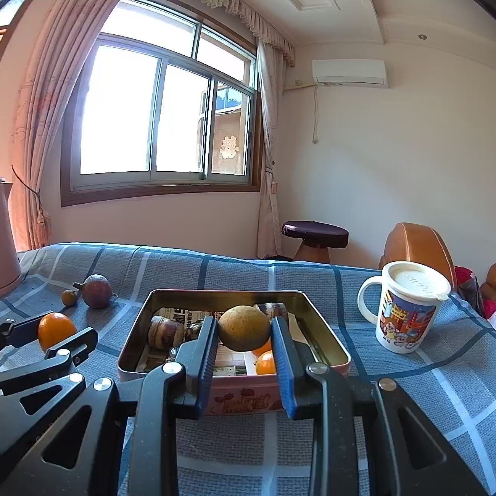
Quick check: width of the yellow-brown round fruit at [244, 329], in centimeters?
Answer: Approximately 2.6 centimetres.
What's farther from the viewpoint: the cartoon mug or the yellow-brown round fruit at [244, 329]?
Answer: The cartoon mug is the farther one.
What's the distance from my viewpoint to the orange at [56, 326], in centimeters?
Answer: 12.3 centimetres, roughly.
